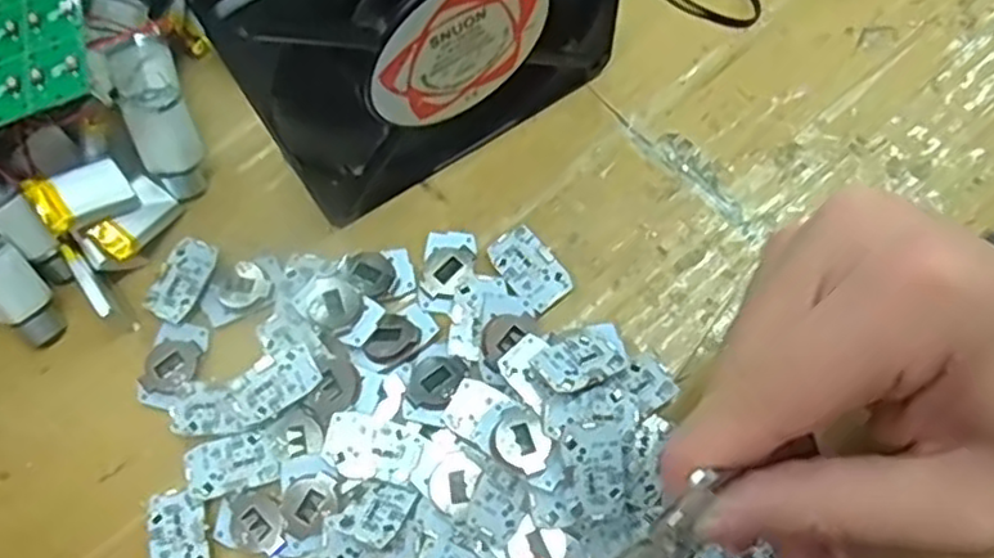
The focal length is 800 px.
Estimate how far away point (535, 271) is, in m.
0.27
